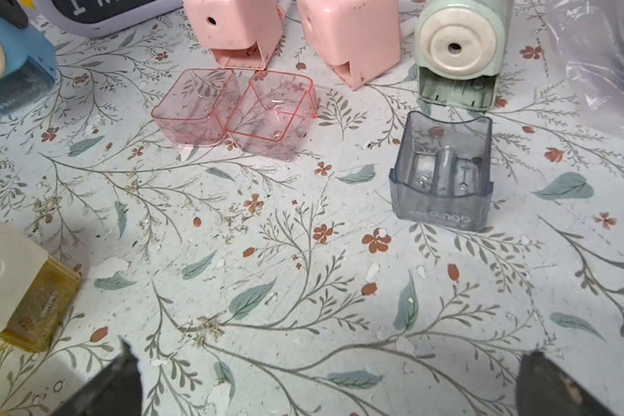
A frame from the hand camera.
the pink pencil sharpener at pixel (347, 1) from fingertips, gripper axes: Right: 1cm / up: 6cm / forward: 23cm.
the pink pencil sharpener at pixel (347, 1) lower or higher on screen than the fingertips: Higher.
